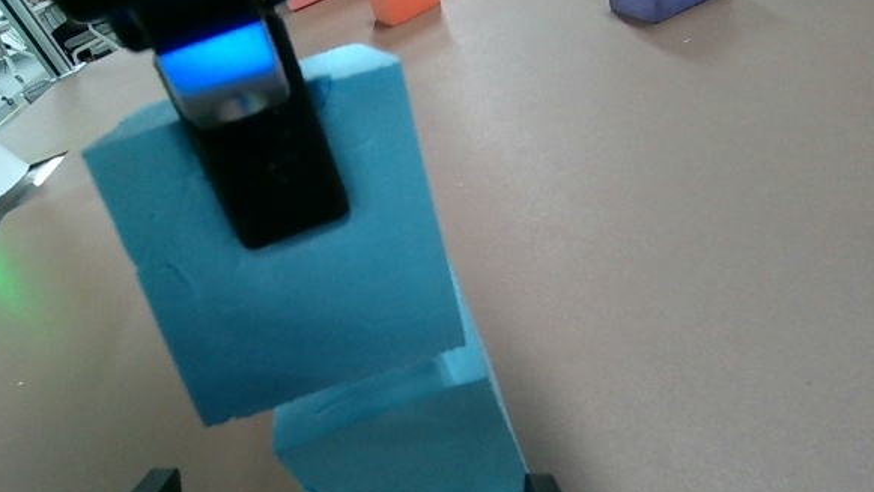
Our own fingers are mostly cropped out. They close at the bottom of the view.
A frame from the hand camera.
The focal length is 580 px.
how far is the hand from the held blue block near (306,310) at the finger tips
about 6.2 centimeters

